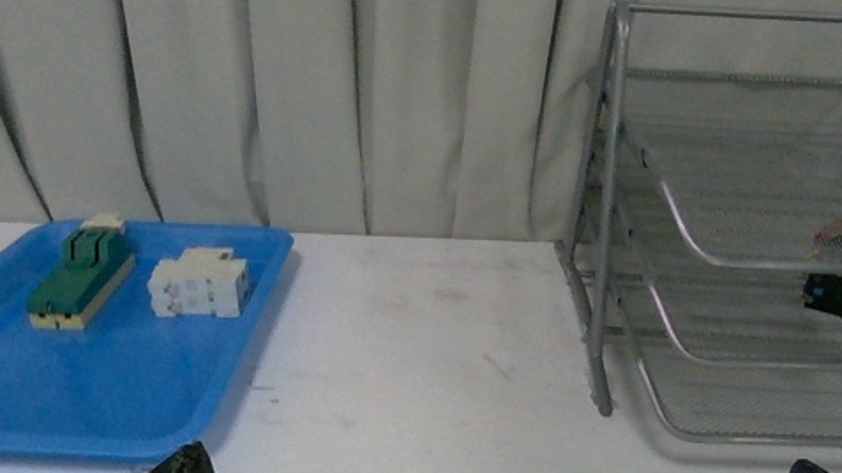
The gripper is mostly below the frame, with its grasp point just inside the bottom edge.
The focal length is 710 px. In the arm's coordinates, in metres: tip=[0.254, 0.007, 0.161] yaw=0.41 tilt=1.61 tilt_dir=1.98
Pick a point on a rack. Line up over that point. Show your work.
Rack: at (611, 226)
Spot straight below the gripper: below the picture
Offset right in the picture: about 0.135 m
Offset up in the picture: about 0.405 m
Picture right, in the arm's axes = (cos(yaw), sin(yaw)) = (cos(0.41), sin(0.41)) = (0.917, 0.399)
Picture up, in the arm's axes = (-sin(yaw), cos(yaw)) = (-0.399, 0.917)
Move = offset right * picture right + offset up * picture up = 0.135 * (0.917, 0.399) + 0.405 * (-0.399, 0.917) = (-0.038, 0.425) m
Target = tip + move = (0.254, 0.007) + (-0.038, 0.425) = (0.216, 0.432) m
Distance to move = sqrt((-0.038)^2 + 0.425^2) = 0.427 m
Lined up before the move (within 0.02 m)? 0.427 >= 0.02, so no
